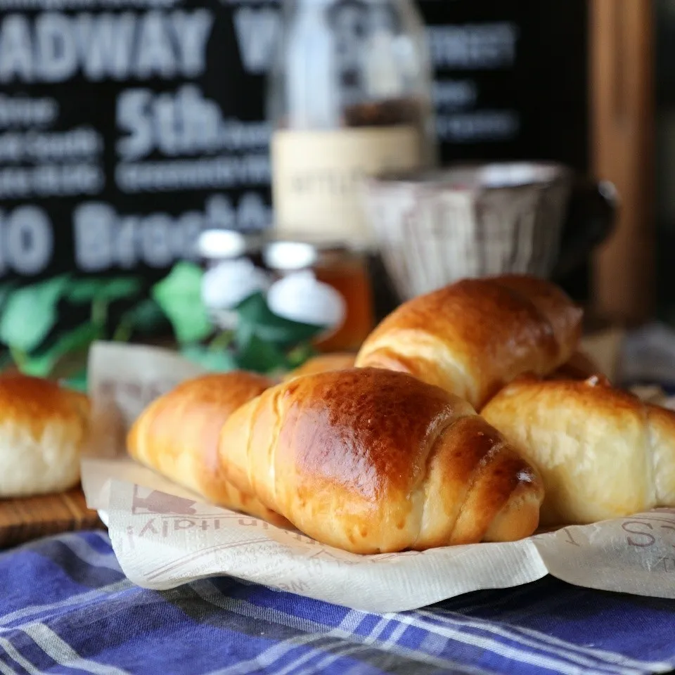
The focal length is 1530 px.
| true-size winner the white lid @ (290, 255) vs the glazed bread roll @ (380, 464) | the glazed bread roll |
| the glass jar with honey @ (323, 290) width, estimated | 0.058 metres |
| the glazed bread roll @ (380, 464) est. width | 0.057 metres |
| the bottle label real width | 0.068 metres |
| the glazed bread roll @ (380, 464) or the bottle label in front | the glazed bread roll |
